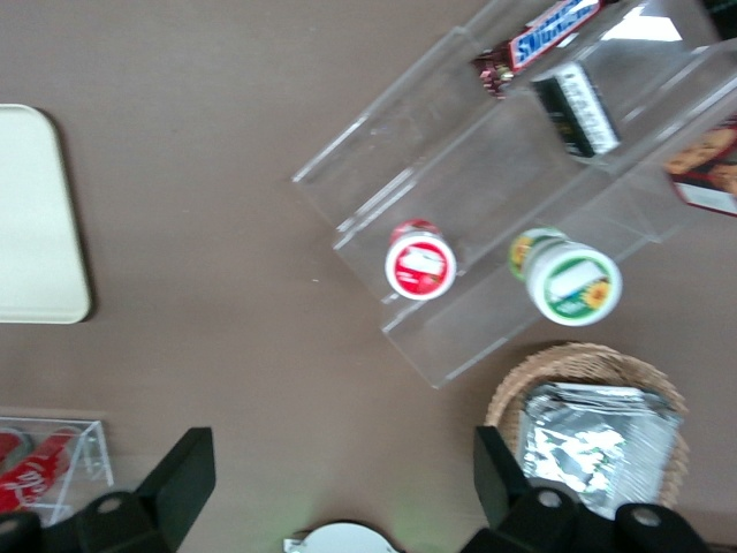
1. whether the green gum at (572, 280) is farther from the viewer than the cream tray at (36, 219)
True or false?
False
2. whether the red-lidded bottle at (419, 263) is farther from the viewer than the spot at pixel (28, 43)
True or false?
False
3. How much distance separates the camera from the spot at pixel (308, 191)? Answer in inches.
20.3 in
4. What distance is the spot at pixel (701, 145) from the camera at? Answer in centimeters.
33.0 cm
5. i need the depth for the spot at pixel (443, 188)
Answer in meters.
0.509 m
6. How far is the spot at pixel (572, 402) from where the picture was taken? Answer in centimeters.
50.7 cm
